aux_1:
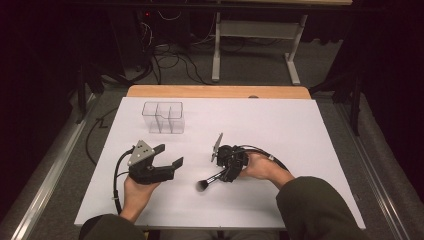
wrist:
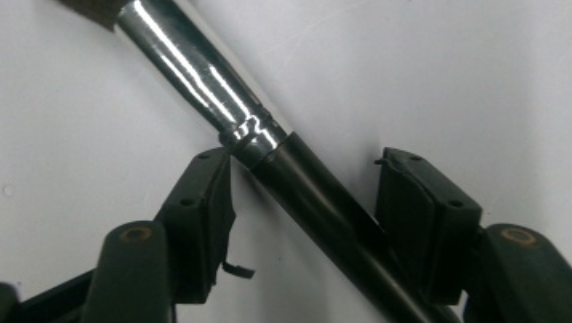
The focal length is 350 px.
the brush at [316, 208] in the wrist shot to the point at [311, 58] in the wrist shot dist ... 4.5 cm
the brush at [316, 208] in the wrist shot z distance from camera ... 8.7 cm
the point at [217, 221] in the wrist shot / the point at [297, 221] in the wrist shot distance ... 2.4 cm
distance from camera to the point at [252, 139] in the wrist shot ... 8.5 cm
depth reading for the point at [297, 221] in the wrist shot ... 9.1 cm
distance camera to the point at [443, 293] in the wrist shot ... 7.4 cm
